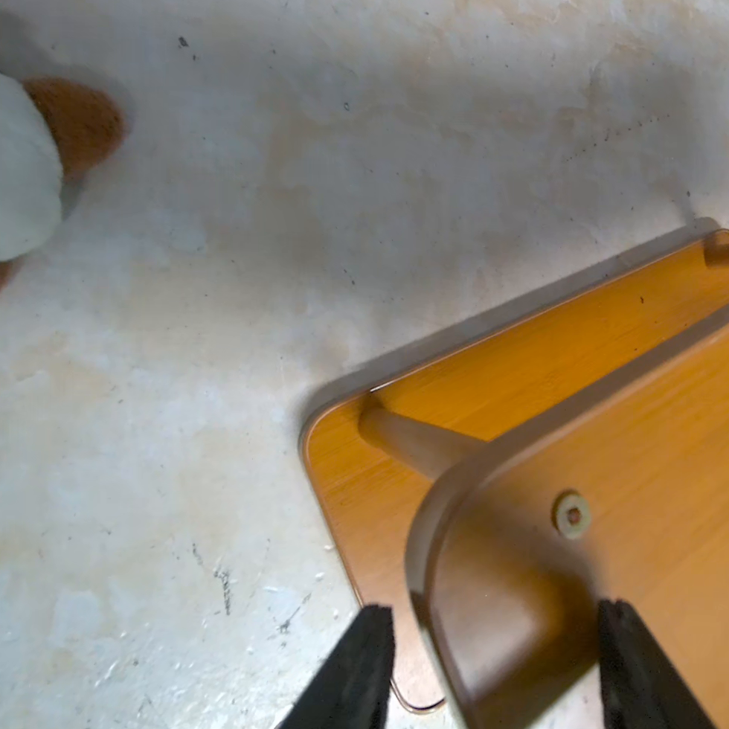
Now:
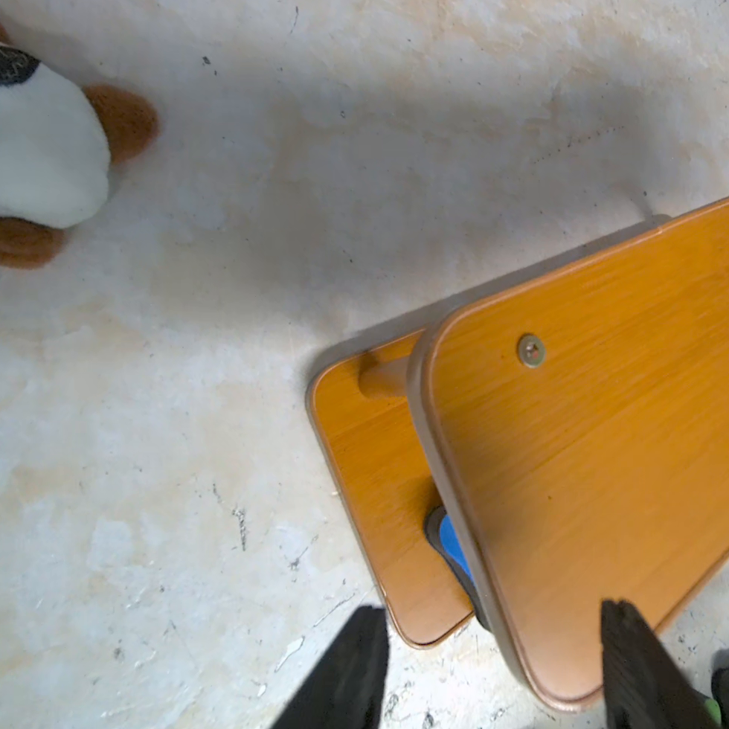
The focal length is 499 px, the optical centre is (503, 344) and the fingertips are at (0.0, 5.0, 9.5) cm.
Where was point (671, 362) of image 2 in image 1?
out of view
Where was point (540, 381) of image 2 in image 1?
[581, 552]
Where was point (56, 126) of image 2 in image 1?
out of view
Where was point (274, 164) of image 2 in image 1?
[264, 168]
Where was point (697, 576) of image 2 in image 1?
out of view
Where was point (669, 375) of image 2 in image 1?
out of view
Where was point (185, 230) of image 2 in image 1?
[159, 252]
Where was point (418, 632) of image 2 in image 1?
[416, 696]
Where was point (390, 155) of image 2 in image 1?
[401, 154]
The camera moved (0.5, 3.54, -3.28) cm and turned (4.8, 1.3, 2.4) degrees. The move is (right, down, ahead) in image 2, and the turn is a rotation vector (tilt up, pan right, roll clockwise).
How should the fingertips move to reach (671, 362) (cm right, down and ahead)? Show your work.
In image 1: out of view, so can't triangulate
Depth by eye: about 14.7 cm
Right of the camera = (x - centre x) * depth / focal length = (671 - 503) * 14.7 / 499 = 4.9 cm
Down from the camera = (y - centre y) * depth / focal length = (362 - 344) * 14.7 / 499 = 0.5 cm
Offset = (right, down, depth) - fingertips = (4.9, 0.5, 14.7) - (0.0, 5.0, 9.5) = (4.9, -4.5, 5.2) cm
Between the fingers? no
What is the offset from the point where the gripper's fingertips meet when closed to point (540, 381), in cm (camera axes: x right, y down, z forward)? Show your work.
In image 1: (581, 552)
Lens distortion: small
Without the rotation = (581, 552) rotated by (-4.8, -1.3, -2.4) degrees = (582, 599)
Parallax in y = 599 - 381 = 218 px
Pixels from centre = 599 - 344 = 255 px
Depth = (focal length * move down - pixels from centre * move ahead) / parallax = (499 * 3.54 - 255 * (-3.28)) / 218 = (1766.46 - (-836.4)) / 218 = 2602.86 / 218 = 11.9 cm
Right of the camera = (x - centre x) * depth / focal length = (540 - 503) * 11.9 / 499 = 0.9 cm
Down from the camera = (y - centre y) * depth / focal length = (381 - 344) * 11.9 / 499 = 0.9 cm
Offset = (right, down, depth) - fingertips = (0.9, 0.9, 11.9) - (0.0, 5.0, 9.5) = (0.9, -4.1, 2.4) cm
Between the fingers? no
